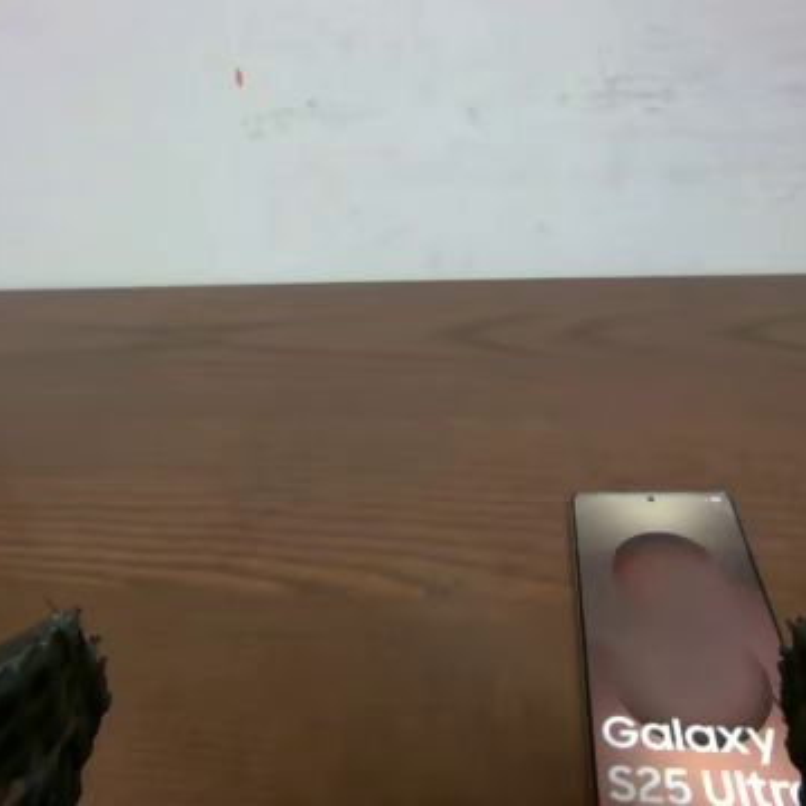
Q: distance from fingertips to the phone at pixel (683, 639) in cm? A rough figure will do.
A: approximately 22 cm
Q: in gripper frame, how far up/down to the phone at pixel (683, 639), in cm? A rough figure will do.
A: down: 13 cm
